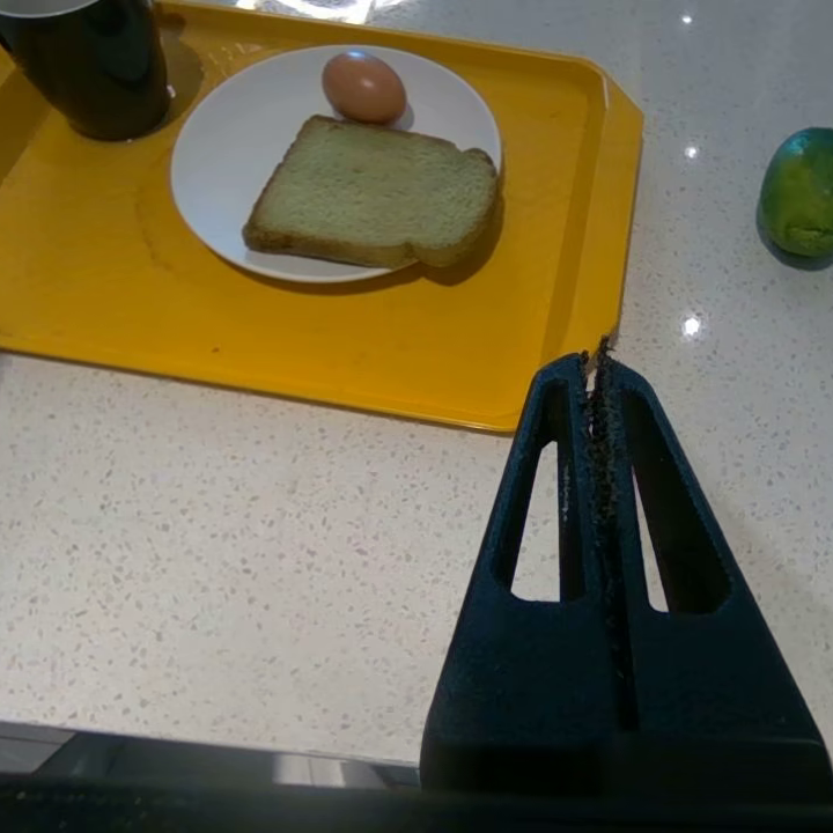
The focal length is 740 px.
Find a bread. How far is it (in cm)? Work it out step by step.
Location: (376, 198)
Edge pixels: (268, 180), (493, 211)
Apparent span = sqrt((493 - 268)**2 + (211 - 180)**2) = 227 px
Real span ~ 13.8 cm
Distance from the camera = focal length * real span / apparent span = 740 * 13.8 / 227 = 45.0 cm
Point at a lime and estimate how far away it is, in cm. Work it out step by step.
Location: (818, 175)
Edge pixels: (800, 255), (832, 128)
Apparent span = sqrt((832 - 800)**2 + (255 - 128)**2) = 131 px
Real span ~ 7.3 cm
Distance from the camera = focal length * real span / apparent span = 740 * 7.3 / 131 = 41.2 cm
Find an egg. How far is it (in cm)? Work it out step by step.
Location: (360, 82)
Edge pixels: (333, 58), (395, 120)
Apparent span = sqrt((395 - 333)**2 + (120 - 58)**2) = 88 px
Real span ~ 5.5 cm
Distance from the camera = focal length * real span / apparent span = 740 * 5.5 / 88 = 46.2 cm
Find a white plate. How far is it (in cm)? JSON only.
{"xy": [237, 134], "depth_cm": 47.4}
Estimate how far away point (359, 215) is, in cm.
42.3
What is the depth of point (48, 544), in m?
0.362
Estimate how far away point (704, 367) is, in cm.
42.0
